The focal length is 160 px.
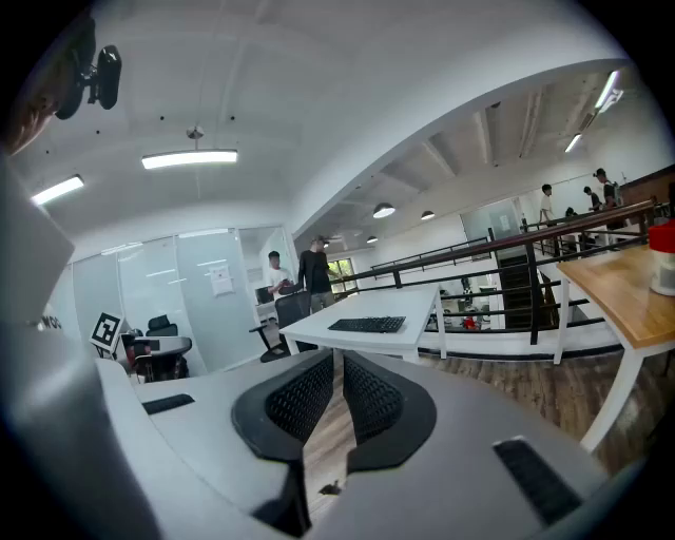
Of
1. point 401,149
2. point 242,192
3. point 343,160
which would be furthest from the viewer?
point 242,192

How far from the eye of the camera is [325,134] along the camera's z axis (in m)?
1.785

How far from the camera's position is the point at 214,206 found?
2267 mm

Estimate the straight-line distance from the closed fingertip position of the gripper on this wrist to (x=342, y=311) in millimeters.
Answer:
1189

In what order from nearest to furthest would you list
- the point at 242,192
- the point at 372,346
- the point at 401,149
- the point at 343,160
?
the point at 372,346, the point at 401,149, the point at 343,160, the point at 242,192

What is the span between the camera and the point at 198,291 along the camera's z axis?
203.9 cm

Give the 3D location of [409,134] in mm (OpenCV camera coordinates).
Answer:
(635, -1250, 1097)

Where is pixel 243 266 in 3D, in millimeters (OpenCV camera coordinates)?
(-1667, -115, 2516)

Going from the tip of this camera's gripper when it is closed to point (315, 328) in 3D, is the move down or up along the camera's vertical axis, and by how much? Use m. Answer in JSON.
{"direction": "down", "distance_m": 0.306}

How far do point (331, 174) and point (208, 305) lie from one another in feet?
8.955

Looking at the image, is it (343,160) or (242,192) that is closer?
(343,160)

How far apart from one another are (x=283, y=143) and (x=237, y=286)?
245.9cm

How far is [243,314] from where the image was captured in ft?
7.952

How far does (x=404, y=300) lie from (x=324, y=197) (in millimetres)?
1837

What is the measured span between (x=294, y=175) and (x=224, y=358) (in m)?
3.438

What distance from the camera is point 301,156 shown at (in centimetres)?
232.1

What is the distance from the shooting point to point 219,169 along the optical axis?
2.039 m

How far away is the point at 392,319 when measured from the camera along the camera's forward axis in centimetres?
73.0

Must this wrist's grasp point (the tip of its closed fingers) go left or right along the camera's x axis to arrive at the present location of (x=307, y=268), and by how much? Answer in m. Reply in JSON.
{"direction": "left", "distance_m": 0.450}

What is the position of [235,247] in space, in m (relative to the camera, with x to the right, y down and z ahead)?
(-1.811, -0.448, 2.484)

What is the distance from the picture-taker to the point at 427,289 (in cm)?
118.0

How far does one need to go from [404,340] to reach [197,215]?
3312mm

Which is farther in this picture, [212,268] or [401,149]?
[212,268]

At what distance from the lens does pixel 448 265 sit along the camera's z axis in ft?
17.393

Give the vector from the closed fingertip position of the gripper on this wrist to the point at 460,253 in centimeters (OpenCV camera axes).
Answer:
(101.9, -21.4, 103.4)

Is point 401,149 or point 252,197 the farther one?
point 252,197

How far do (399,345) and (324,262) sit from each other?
6.316ft
